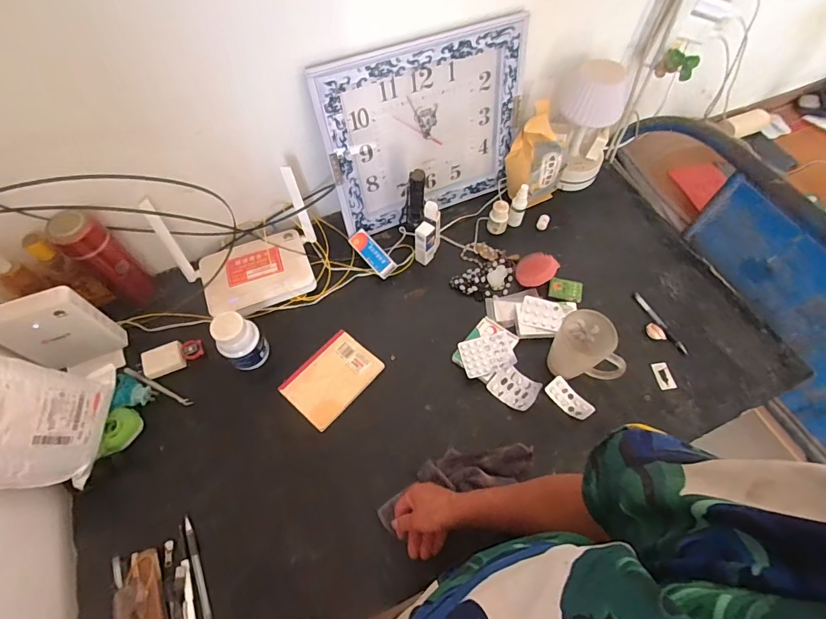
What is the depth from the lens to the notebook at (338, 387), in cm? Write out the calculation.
Edge pixels: (363, 346), (298, 411)
Real span parallel to the image plane ≈ 15.5 cm
Apparent span = √((363 − 298)² + (411 − 346)²) = 92 px
Focal length ≈ 420 px
Depth = focal length × real span ÷ apparent span = 420 × 15.5 ÷ 92 = 70.8 cm
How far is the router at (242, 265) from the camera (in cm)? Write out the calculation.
Edge pixels: (175, 262), (314, 230)
Real span parallel to the image plane ≈ 25.3 cm
Apparent span = √((314 − 175)² + (262 − 230)²) = 143 px
Depth = focal length × real span ÷ apparent span = 420 × 25.3 ÷ 143 = 74.3 cm
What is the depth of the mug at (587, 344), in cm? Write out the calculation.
Edge pixels: (546, 364), (626, 364)
Real span parallel to the image plane ≈ 12.7 cm
Apparent span = 626 − 546 = 80 px
Depth = focal length × real span ÷ apparent span = 420 × 12.7 ÷ 80 = 66.7 cm
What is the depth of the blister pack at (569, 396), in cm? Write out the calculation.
Edge pixels: (549, 382), (588, 417)
Real span parallel to the image plane ≈ 8.5 cm
Apparent span = √((588 − 549)² + (417 − 382)²) = 52 px
Depth = focal length × real span ÷ apparent span = 420 × 8.5 ÷ 52 = 68.7 cm
